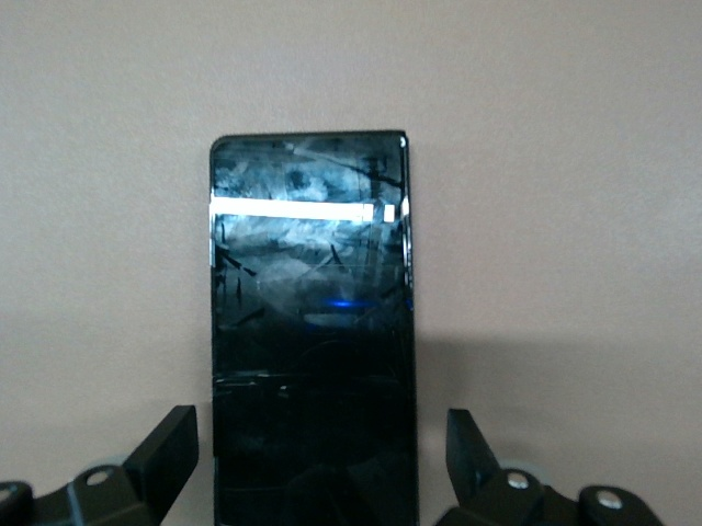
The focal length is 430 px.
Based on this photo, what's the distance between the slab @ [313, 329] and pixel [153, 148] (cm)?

9 cm or so.

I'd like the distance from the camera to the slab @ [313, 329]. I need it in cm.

14 cm.

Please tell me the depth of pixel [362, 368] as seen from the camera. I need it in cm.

Looks like 14 cm.

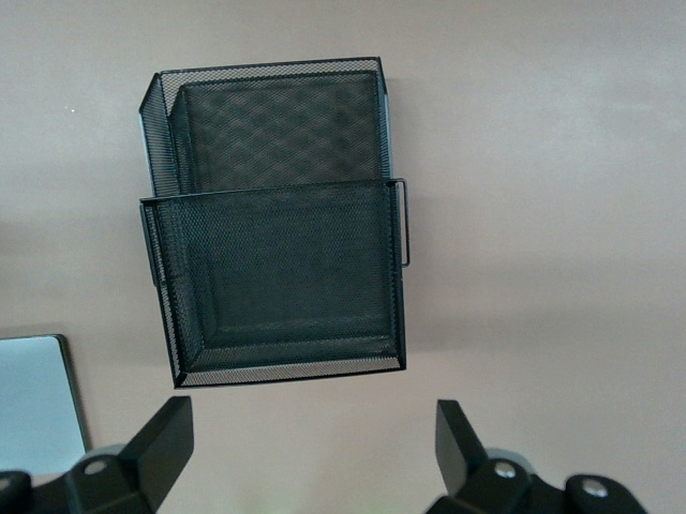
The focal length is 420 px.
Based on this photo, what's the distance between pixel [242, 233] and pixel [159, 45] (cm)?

25 cm or so.

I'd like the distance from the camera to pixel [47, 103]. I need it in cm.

52 cm.

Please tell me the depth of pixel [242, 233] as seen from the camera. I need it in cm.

Looks like 54 cm.

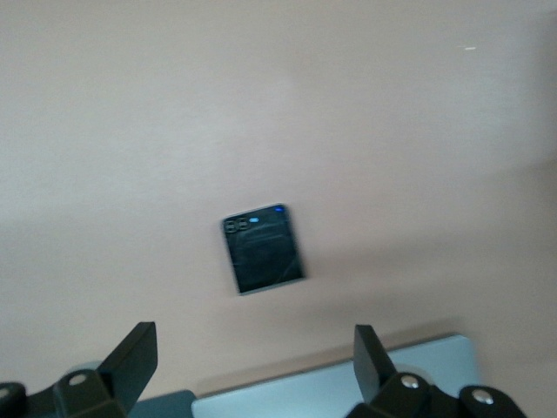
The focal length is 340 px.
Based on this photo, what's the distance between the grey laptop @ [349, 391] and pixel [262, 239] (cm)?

19 cm or so.

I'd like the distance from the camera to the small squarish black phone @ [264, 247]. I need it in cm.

36 cm.

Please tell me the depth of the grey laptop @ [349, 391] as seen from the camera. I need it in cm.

Looks like 35 cm.

